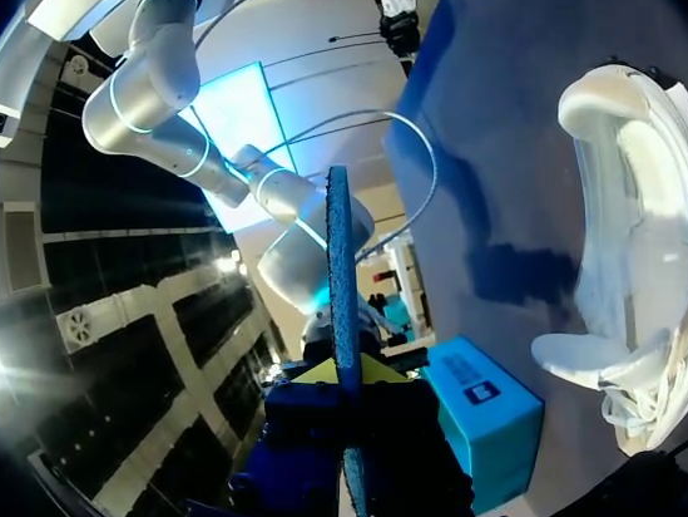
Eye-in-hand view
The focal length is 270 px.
- camera to the point at x=506, y=364 distance pls
In m, please. Just the number.
= 0.41
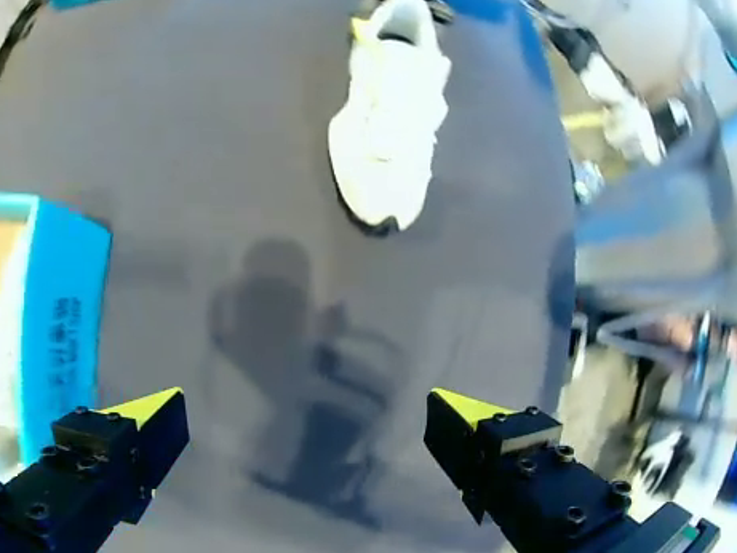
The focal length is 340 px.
- camera to the point at x=77, y=373 distance pls
In m, please. Just the number.
= 0.24
